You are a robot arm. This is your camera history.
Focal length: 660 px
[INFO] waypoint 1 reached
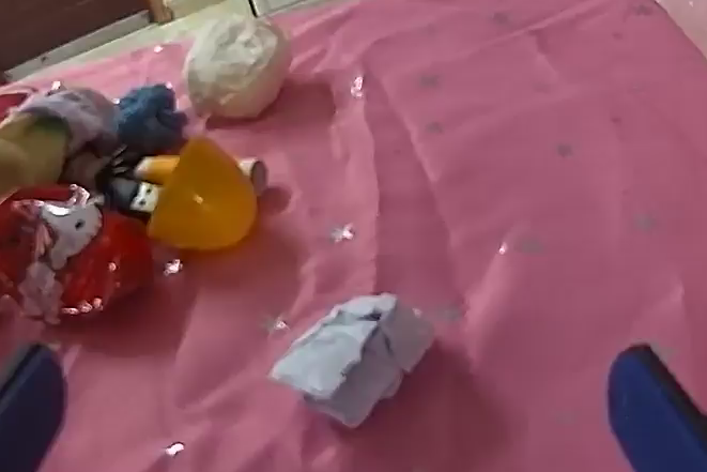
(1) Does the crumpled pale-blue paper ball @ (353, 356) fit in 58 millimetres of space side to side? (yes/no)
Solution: Yes.
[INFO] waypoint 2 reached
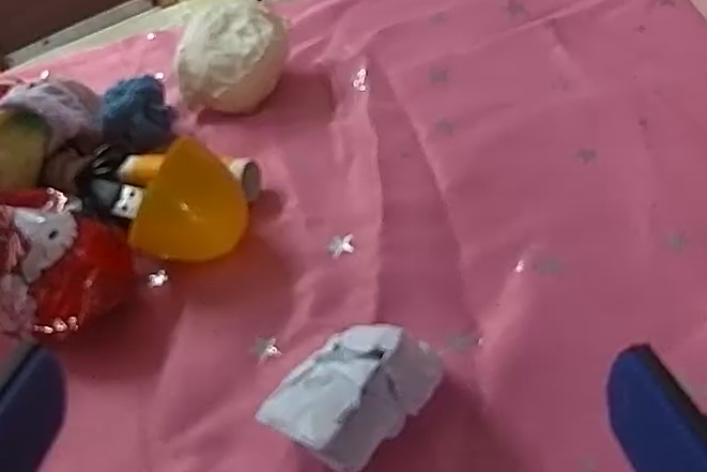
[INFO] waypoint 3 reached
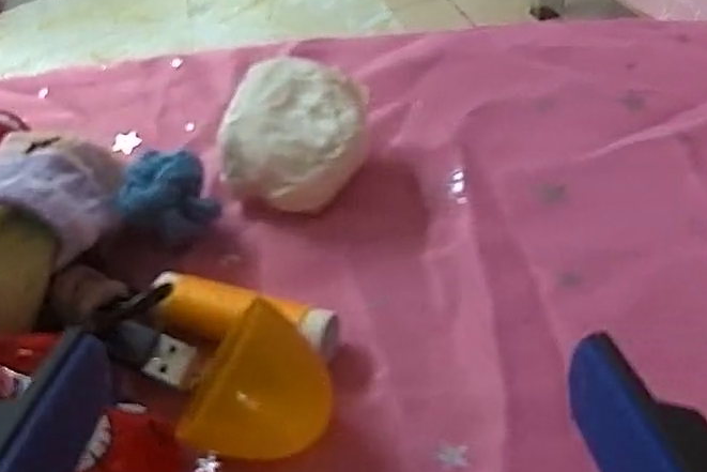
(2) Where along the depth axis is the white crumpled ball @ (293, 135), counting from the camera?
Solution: 217 millimetres.
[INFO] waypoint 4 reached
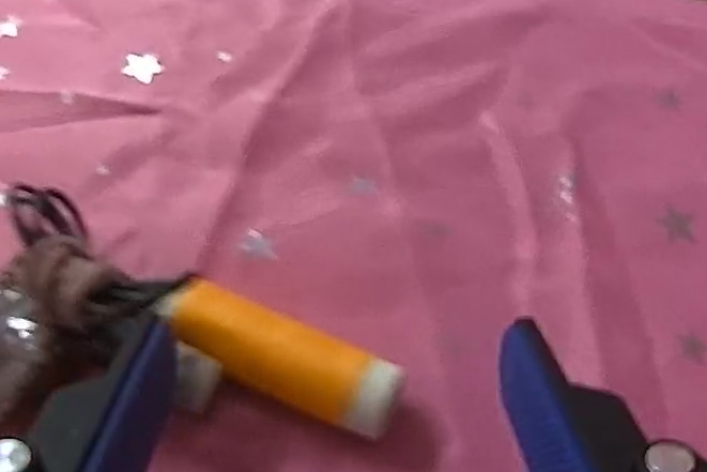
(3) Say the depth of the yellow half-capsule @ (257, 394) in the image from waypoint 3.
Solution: 150 millimetres.
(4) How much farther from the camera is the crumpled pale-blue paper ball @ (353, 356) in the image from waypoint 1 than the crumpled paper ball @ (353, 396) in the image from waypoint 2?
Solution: 21 millimetres.
